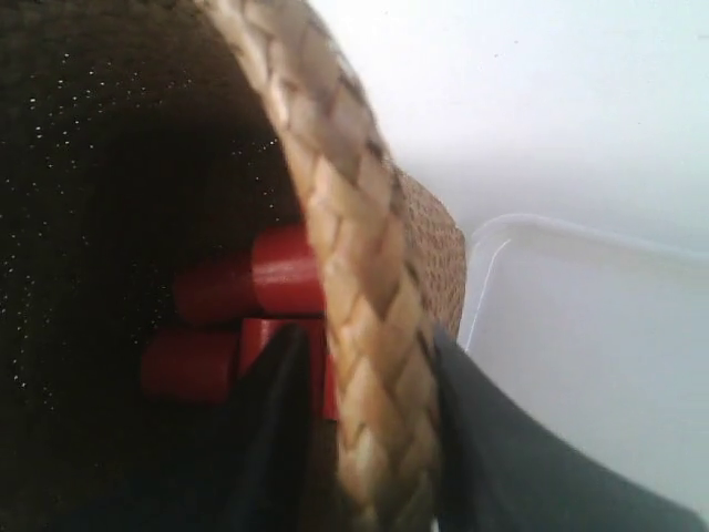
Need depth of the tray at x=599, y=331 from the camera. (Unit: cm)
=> Approximately 29.3 cm.
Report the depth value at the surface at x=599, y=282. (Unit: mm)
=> Depth: 297 mm.
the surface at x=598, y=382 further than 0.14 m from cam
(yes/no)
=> Yes.
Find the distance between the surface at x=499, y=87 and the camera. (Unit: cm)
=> It's about 33.0 cm away.
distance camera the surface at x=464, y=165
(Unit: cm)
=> I'd estimate 32.9 cm.
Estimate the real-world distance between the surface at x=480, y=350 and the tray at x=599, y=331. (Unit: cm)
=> They're about 6.3 cm apart.
